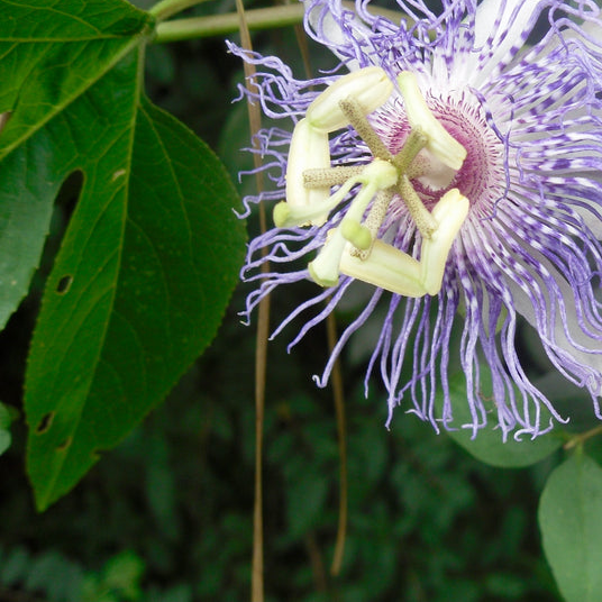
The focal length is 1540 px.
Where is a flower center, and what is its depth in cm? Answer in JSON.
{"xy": [374, 187], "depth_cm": 17.0}
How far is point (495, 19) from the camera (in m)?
0.18
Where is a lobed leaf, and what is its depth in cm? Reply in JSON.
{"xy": [126, 285], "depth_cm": 19.7}
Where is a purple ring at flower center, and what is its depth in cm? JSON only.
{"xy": [470, 137], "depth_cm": 18.7}
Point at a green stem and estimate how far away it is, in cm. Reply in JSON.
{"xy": [227, 23], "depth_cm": 19.7}
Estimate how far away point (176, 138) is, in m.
0.20
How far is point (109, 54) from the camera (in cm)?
19.5
